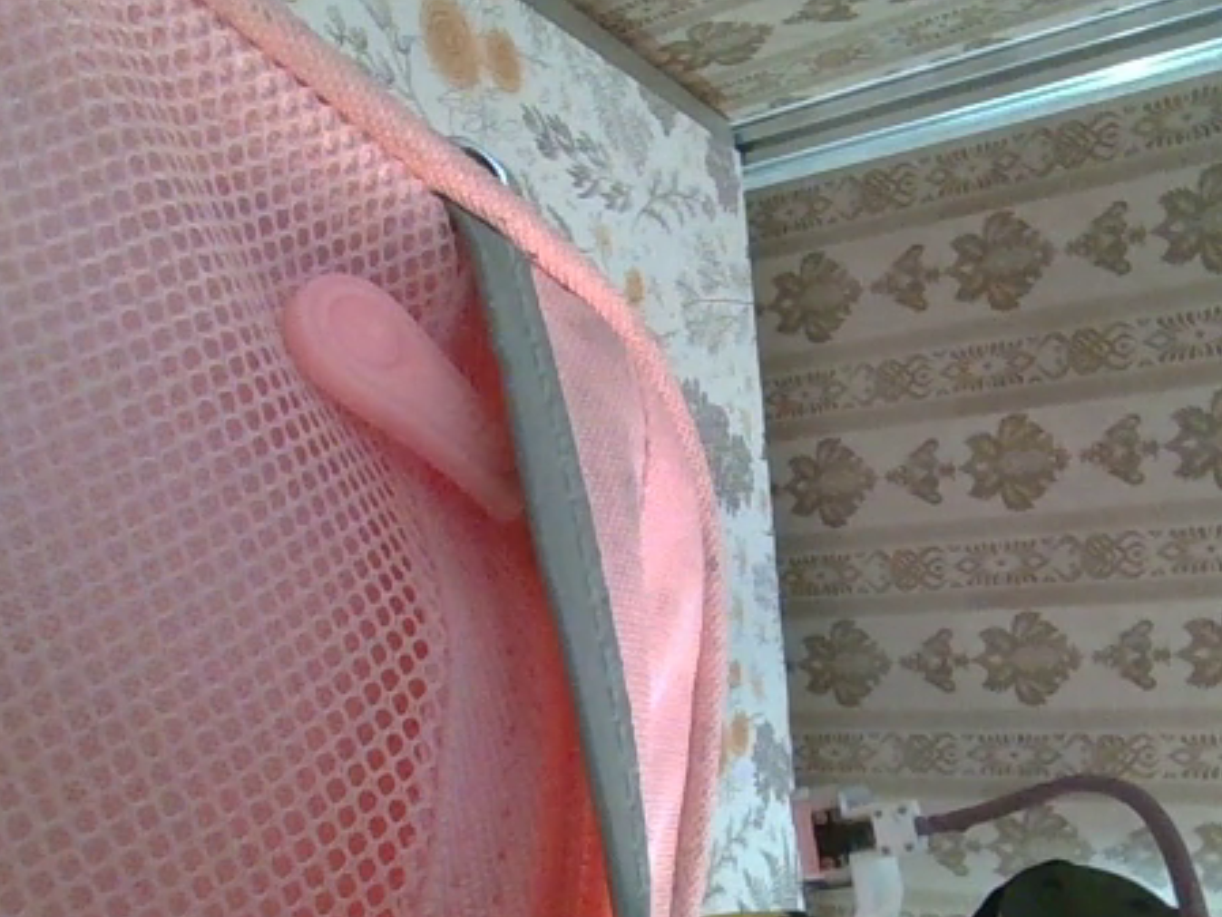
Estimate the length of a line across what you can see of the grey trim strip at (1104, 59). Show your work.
Physical size ≈ 5.0 cm
Edge pixels: (1094, 21), (1114, 97)
Size in pixels = √((1114 - 1094)² + (97 - 21)²) = 79 px
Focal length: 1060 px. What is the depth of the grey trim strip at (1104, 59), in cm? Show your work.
Distance = focal length · physical size / size in pixels = 1060 · 5.0 / 79 = 67.1 cm
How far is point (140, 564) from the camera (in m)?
0.107
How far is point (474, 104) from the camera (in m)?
0.468
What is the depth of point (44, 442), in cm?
10.4
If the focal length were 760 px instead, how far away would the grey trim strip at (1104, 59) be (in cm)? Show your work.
Distance = focal length · physical size / size in pixels = 760 · 5.0 / 79 = 48.1 cm
